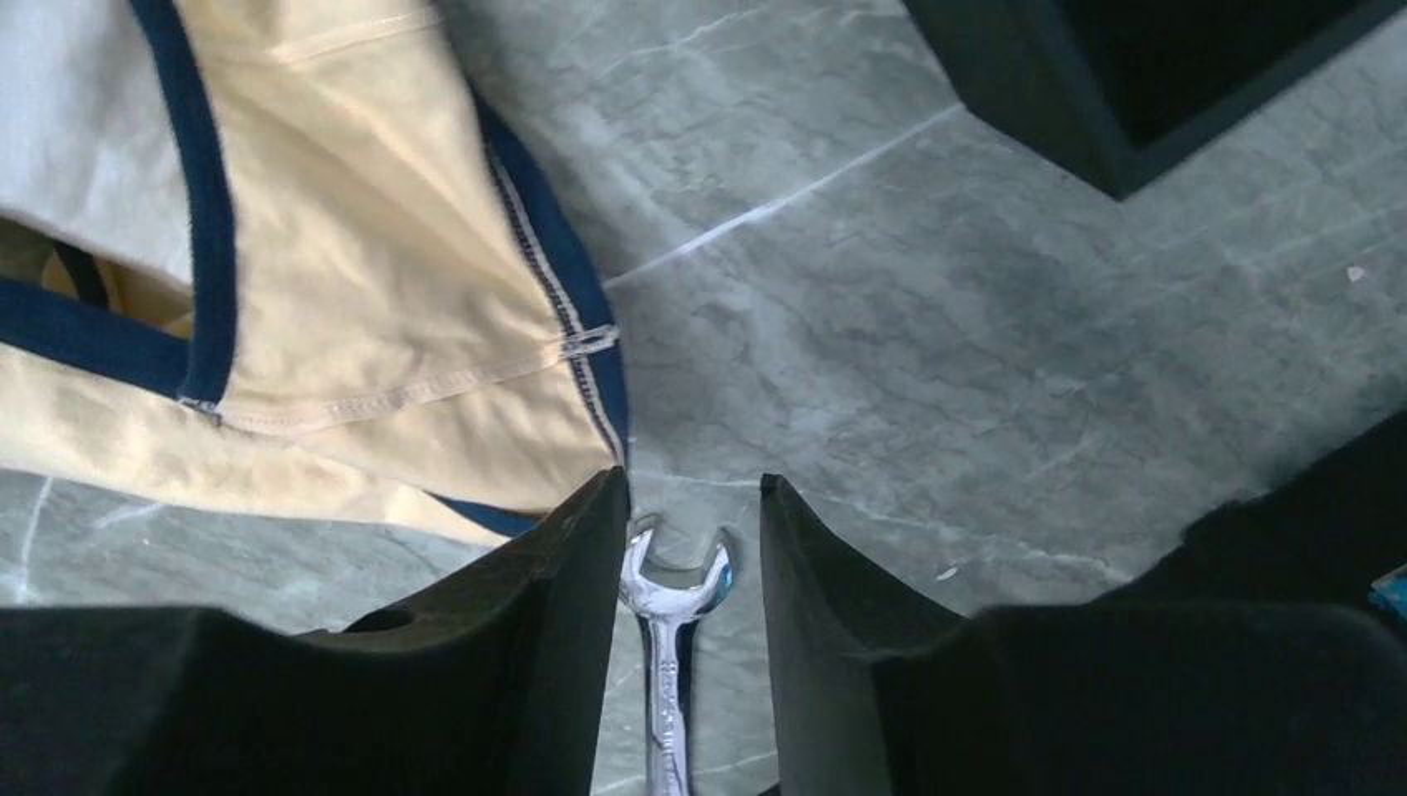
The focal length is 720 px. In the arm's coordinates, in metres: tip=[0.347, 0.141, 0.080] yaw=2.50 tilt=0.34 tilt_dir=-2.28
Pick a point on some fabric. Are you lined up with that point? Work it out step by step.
Fabric: at (344, 360)
Where the gripper would land: (692, 334)
Gap right in the picture ~ -0.074 m
Gap up in the picture ~ 0.019 m (as if seen from straight overhead; perspective puts the point's pixel below the landing spot)
Picture right, in the arm's axes = (cos(yaw), sin(yaw)) = (cos(2.50), sin(2.50)) = (-0.801, 0.598)
Picture up, in the arm's axes = (-sin(yaw), cos(yaw)) = (-0.598, -0.801)
Move = gap right * picture right + gap up * picture up = -0.074 * (-0.801, 0.598) + 0.019 * (-0.598, -0.801) = (0.048, -0.059) m
Goal = tip + move = (0.347, 0.141) + (0.048, -0.059) = (0.395, 0.082) m
Length of the move = sqrt(0.048**2 + (-0.059)**2) = 0.076 m
Lined up (within 0.02 m)? 0.076 >= 0.02, so no
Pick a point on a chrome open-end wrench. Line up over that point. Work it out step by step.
Chrome open-end wrench: at (671, 596)
Where the gripper would land: (692, 334)
Gap right in the picture ~ -0.010 m
Gap up in the picture ~ -0.105 m
Picture right, in the arm's axes = (cos(yaw), sin(yaw)) = (cos(2.50), sin(2.50)) = (-0.801, 0.598)
Picture up, in the arm's axes = (-sin(yaw), cos(yaw)) = (-0.598, -0.801)
Move = gap right * picture right + gap up * picture up = -0.010 * (-0.801, 0.598) + (-0.105) * (-0.598, -0.801) = (0.071, 0.078) m
Goal = tip + move = (0.347, 0.141) + (0.071, 0.078) = (0.418, 0.219) m
Length of the move = sqrt(0.071**2 + 0.078**2) = 0.105 m
Lined up before moving (within 0.02 m)? 0.105 >= 0.02, so no
